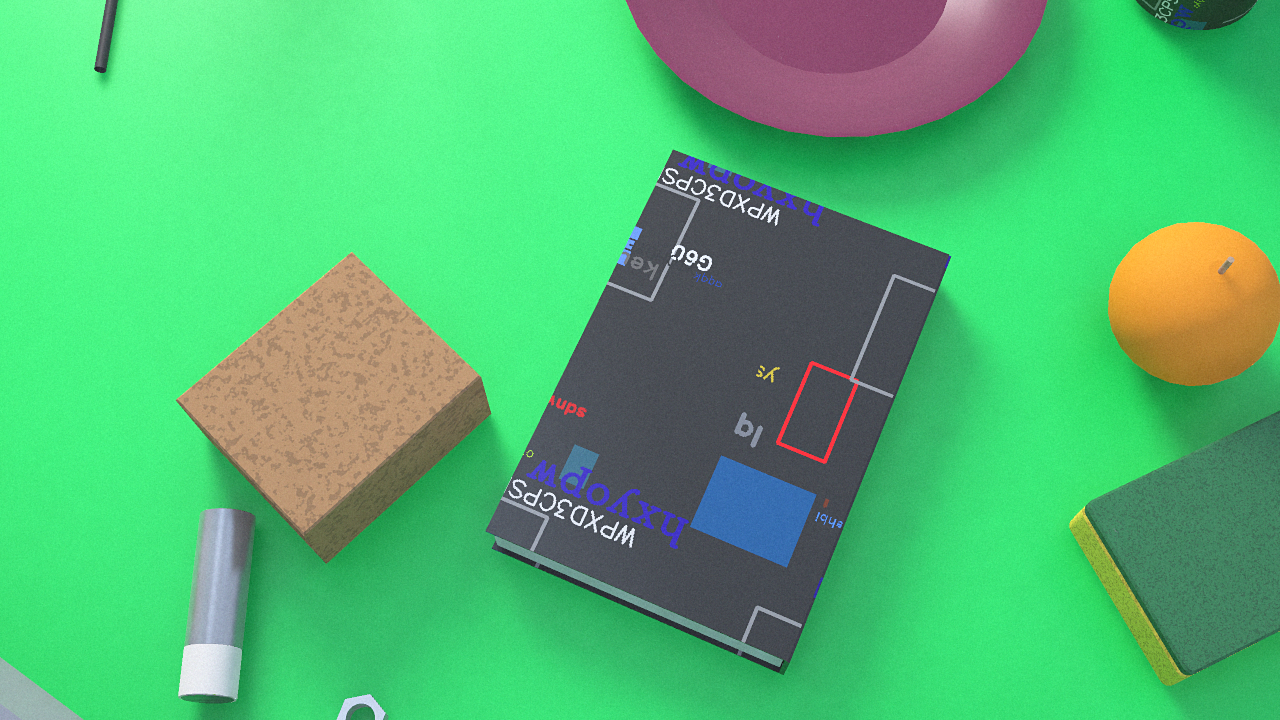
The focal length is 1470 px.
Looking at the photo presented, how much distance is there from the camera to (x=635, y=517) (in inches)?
21.69

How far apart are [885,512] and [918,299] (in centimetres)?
8.5

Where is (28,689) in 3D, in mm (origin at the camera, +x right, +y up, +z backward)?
(-215, -116, -519)

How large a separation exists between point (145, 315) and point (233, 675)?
0.530 ft

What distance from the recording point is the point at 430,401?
551 millimetres

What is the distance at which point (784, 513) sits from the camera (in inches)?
21.71

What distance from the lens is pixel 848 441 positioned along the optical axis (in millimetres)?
562

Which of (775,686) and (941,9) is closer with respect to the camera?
(775,686)

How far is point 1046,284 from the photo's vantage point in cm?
61.6

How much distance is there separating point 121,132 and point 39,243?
6.1 cm

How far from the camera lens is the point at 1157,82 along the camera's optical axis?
653mm

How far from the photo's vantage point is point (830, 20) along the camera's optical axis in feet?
2.166

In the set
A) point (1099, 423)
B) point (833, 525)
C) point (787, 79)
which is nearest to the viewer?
point (833, 525)

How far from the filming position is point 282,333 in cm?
56.2

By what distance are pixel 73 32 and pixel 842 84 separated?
1.132ft

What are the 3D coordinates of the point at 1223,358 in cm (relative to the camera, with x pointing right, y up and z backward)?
(22.0, 0.1, -55.6)

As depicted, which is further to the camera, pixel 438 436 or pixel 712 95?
pixel 712 95
